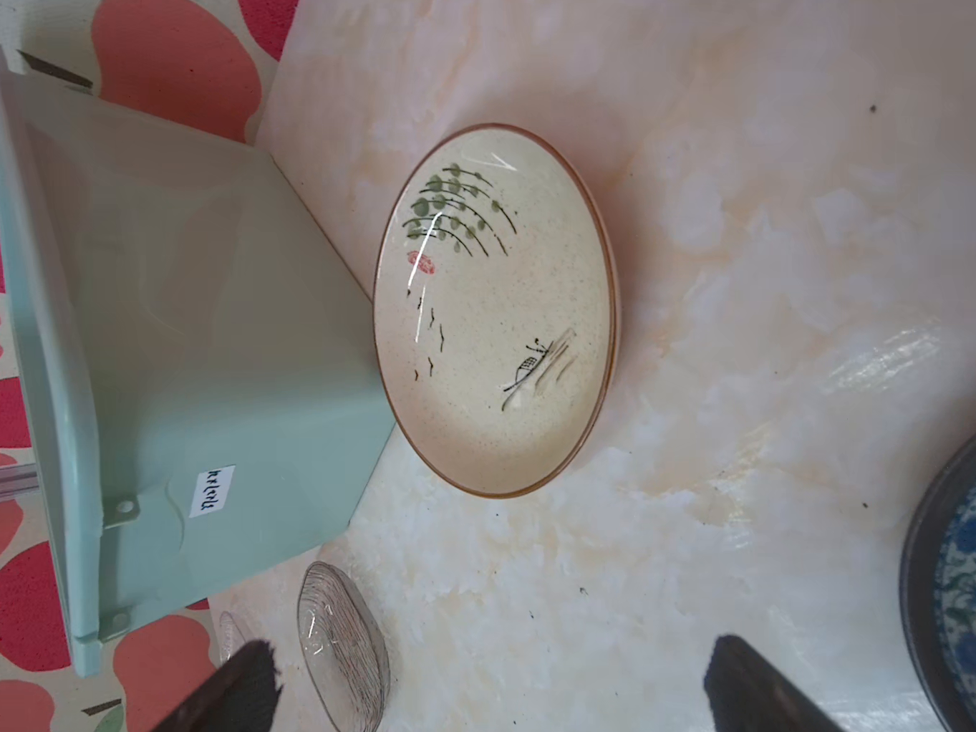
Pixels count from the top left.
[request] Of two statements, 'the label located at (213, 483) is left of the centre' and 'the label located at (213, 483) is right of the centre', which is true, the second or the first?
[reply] the first
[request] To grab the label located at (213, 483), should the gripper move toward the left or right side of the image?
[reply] left
